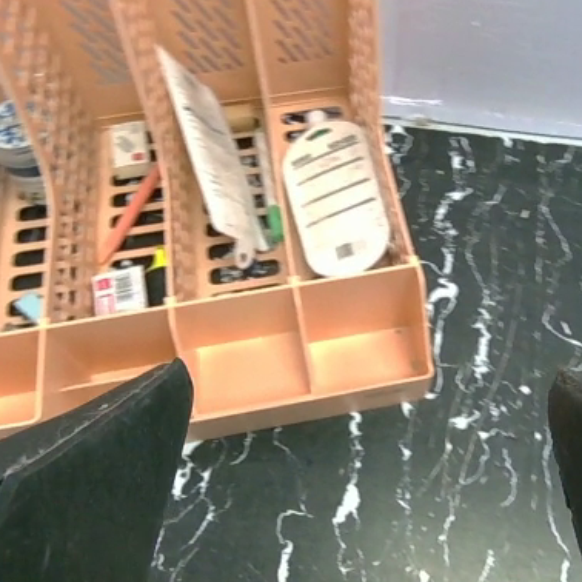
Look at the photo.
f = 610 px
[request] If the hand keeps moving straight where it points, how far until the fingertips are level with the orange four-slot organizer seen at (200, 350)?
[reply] 17.0 centimeters
